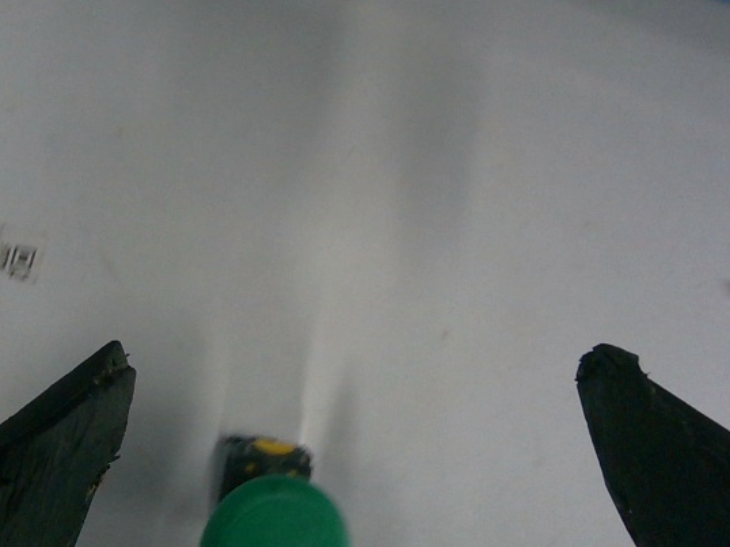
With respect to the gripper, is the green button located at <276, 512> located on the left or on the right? The green button located at <276, 512>? left.
